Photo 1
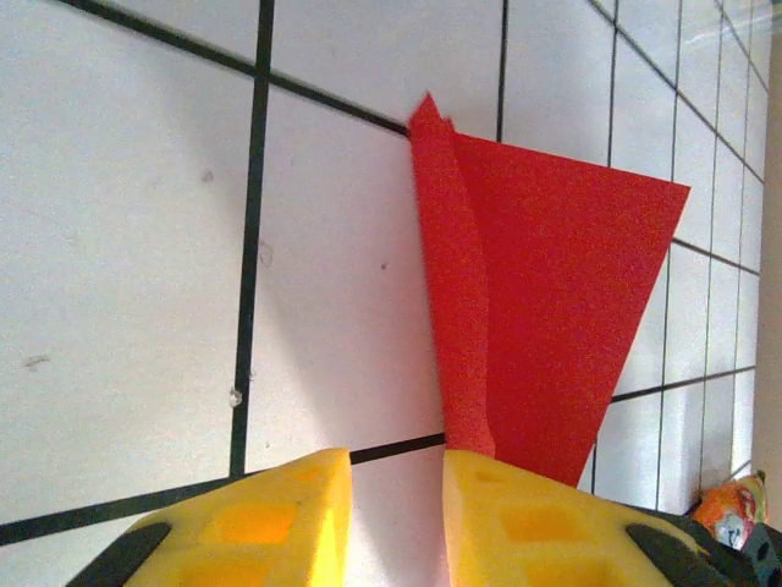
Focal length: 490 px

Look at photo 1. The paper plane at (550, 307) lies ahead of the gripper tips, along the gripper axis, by 9 cm.
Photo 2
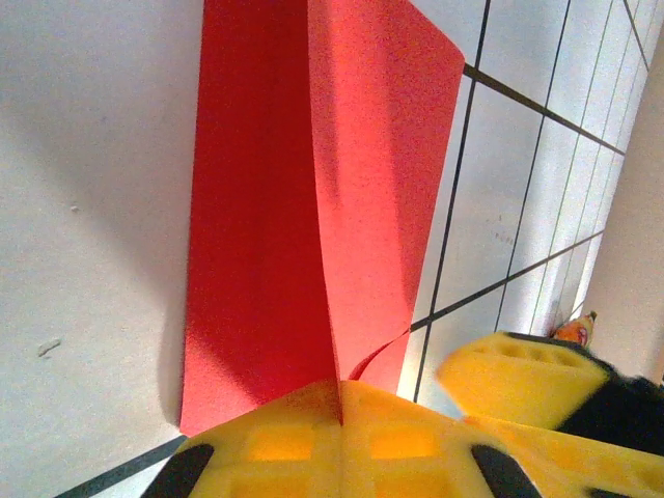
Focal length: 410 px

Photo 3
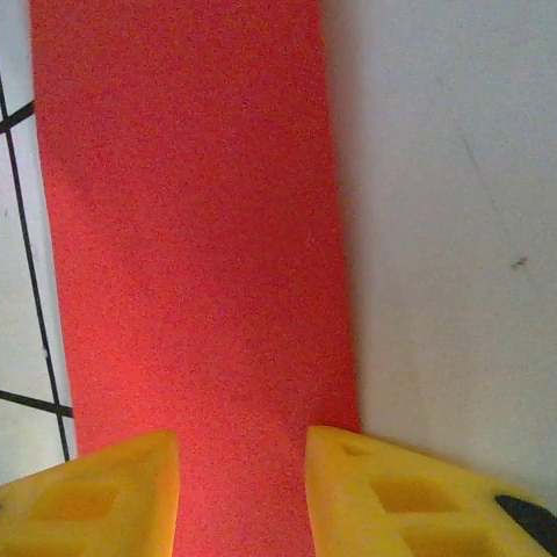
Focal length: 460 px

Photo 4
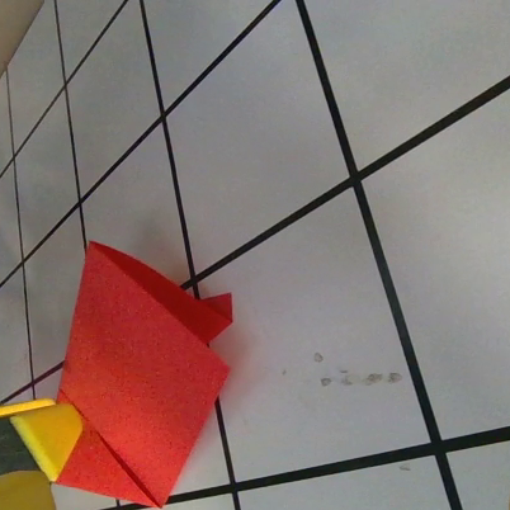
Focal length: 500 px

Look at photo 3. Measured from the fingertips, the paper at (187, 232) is 5 cm away.
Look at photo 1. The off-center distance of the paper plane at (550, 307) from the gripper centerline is 6 cm right.
